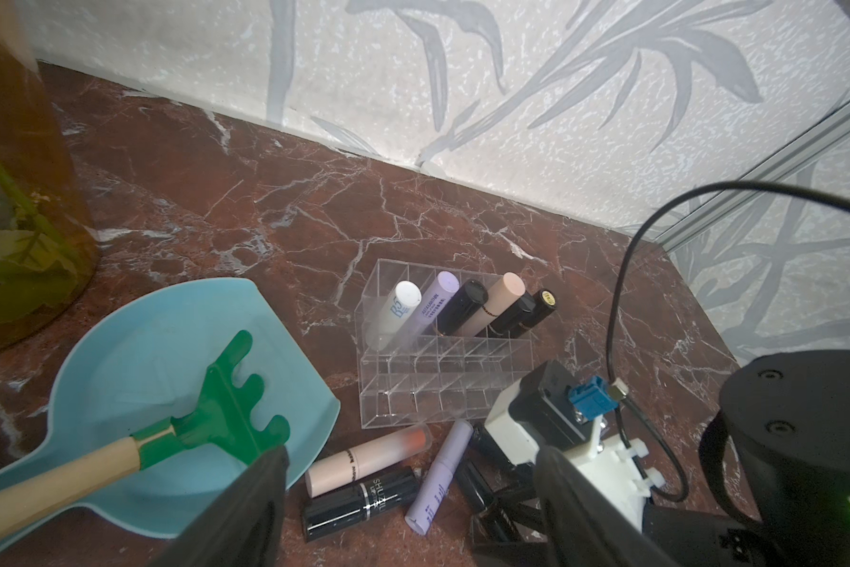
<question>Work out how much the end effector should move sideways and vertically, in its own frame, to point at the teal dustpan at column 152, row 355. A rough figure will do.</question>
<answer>17 cm left, 5 cm down</answer>
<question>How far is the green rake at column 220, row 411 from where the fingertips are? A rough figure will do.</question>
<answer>16 cm</answer>
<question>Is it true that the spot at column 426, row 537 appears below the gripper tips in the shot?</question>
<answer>yes</answer>
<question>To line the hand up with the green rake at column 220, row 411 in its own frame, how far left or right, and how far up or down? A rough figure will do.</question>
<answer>12 cm left, 7 cm down</answer>
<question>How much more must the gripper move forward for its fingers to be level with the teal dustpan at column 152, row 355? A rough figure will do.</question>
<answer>10 cm</answer>
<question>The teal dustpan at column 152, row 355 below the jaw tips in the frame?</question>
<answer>no</answer>
